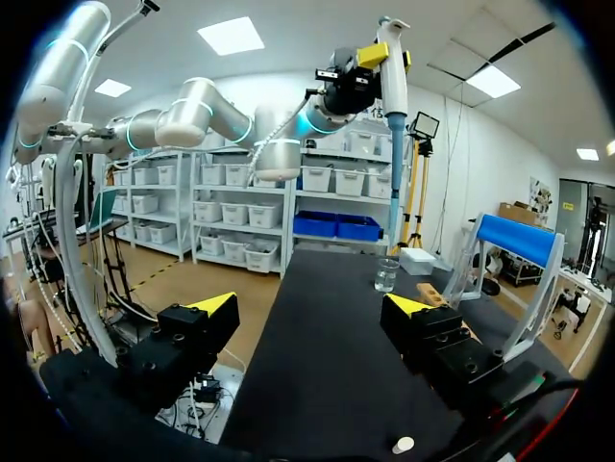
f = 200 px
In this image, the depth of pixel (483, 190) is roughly 2.28m.
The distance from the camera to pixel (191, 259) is 2.31m.
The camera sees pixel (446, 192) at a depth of 2.33m.
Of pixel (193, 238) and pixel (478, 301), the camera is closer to pixel (478, 301).
